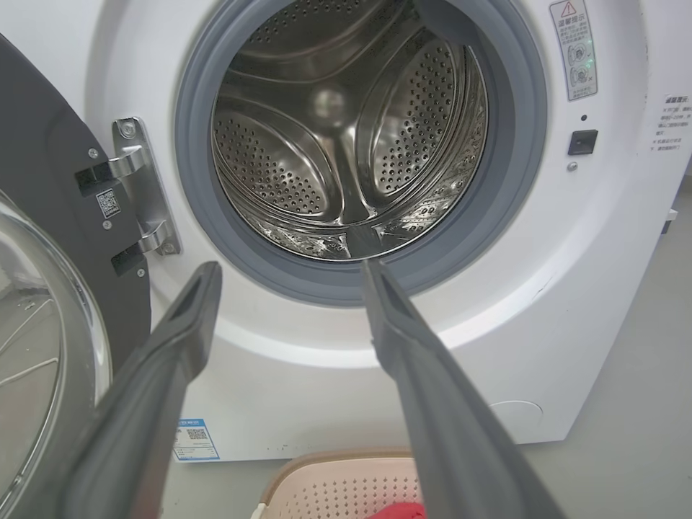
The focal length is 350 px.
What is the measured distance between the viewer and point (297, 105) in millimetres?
658

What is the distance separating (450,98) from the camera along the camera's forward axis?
2.314 ft

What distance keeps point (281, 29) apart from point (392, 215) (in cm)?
41.3

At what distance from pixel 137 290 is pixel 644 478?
726mm

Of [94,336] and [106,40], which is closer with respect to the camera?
[94,336]

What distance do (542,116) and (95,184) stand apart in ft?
1.277

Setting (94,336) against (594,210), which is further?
(594,210)

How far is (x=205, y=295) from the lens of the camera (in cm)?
9.3

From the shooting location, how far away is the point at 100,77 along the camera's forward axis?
269 mm

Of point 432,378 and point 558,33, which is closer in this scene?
point 432,378

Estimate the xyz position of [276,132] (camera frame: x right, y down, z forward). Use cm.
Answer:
(-13.7, -24.8, 68.1)

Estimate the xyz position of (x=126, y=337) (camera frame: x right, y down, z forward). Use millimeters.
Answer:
(-195, 70, 296)

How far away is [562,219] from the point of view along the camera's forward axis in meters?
0.393

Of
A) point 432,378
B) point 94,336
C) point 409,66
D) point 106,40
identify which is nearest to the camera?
point 432,378

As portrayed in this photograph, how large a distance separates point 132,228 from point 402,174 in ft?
1.903

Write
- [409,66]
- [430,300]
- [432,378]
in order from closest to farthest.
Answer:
[432,378], [430,300], [409,66]

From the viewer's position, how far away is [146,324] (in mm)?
318

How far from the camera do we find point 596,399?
0.672m

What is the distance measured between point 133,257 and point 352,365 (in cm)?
28.5

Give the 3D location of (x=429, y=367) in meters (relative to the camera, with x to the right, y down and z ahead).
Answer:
(0.016, 0.021, 0.072)

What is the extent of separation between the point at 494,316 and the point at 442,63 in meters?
0.486

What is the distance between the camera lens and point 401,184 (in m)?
0.775

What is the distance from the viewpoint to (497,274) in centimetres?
42.7
